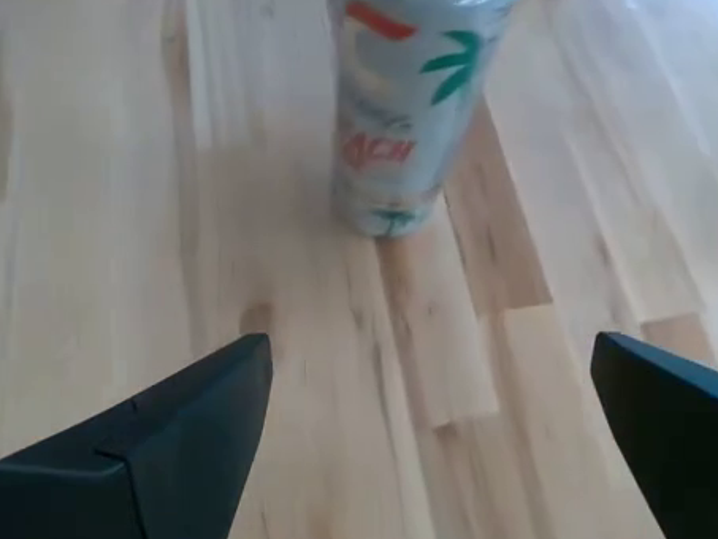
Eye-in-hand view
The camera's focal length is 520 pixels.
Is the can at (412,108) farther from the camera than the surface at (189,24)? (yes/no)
no
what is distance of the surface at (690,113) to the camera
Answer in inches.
The surface at (690,113) sits about 12.8 in away.
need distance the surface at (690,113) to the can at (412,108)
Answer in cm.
They're about 24.6 cm apart.
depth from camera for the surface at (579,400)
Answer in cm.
24.9 cm or so.
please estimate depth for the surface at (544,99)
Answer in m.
Roughly 0.320 m.
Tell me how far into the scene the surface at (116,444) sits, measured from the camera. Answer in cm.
Maybe 6.3 cm.
